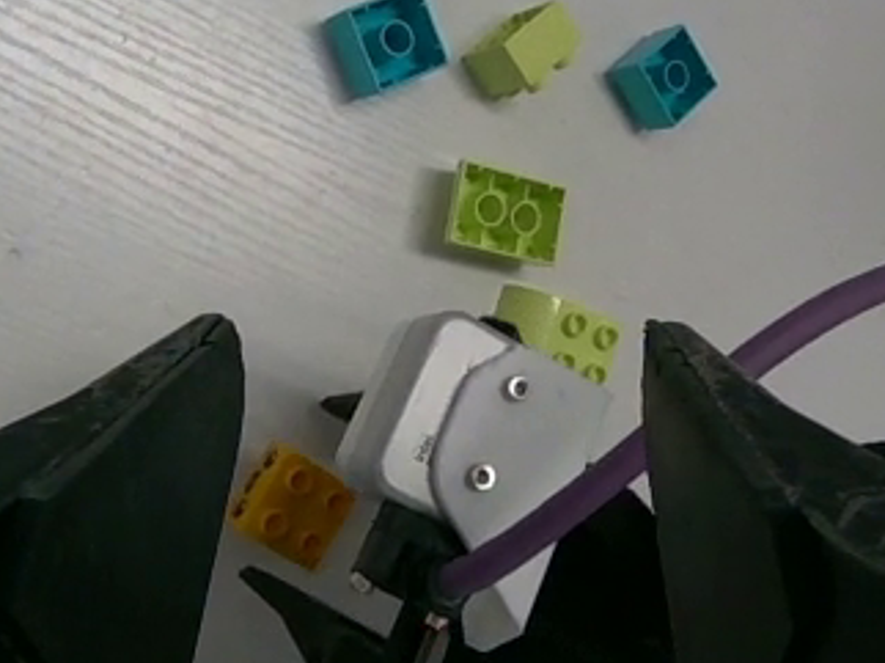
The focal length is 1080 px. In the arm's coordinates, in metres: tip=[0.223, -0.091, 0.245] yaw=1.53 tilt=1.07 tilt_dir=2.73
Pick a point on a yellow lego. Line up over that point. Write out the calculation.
Yellow lego: pixel (292, 507)
Spot straight below the gripper: (64, 315)
Gap right in the image ≈ 0.073 m
Gap up in the image ≈ -0.066 m
Image right, in the arm's axes = (cos(yaw), sin(yaw)) = (cos(1.53), sin(1.53)) = (0.041, 0.999)
Image up, in the arm's axes = (-sin(yaw), cos(yaw)) = (-0.999, 0.041)
Move = gap right * image right + gap up * image up = 0.073 * (0.041, 0.999) + (-0.066) * (-0.999, 0.041) = (0.069, 0.070) m
Goal = tip + move = (0.223, -0.091) + (0.069, 0.070) = (0.292, -0.021) m
Length of the move = sqrt(0.069^2 + 0.070^2) = 0.098 m
Already lined up (within 0.02 m)? 0.098 >= 0.02, so no
